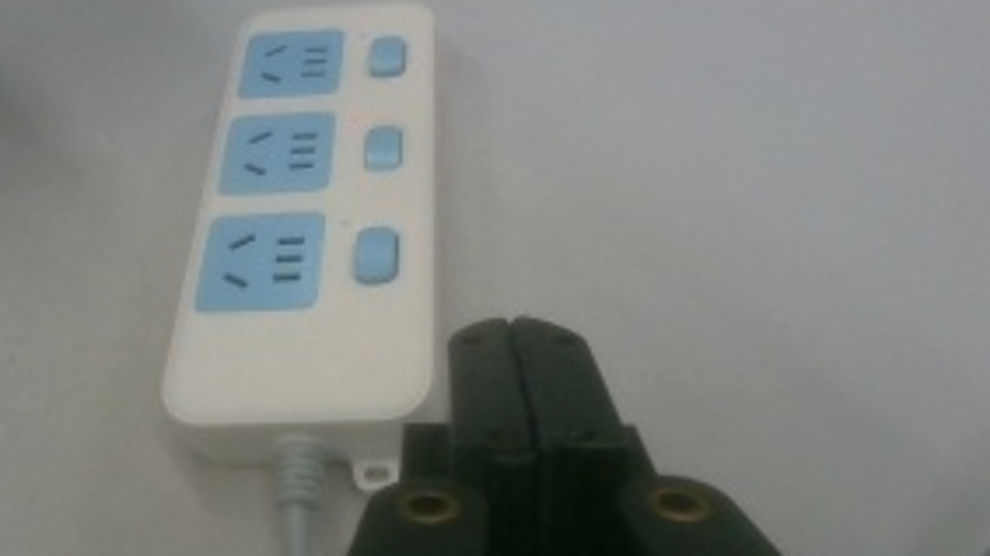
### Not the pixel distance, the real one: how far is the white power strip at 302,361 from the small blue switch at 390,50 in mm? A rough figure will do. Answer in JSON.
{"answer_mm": 119}

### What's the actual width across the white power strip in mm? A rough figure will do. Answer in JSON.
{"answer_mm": 71}

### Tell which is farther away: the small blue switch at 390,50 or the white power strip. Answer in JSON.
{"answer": "small blue switch"}

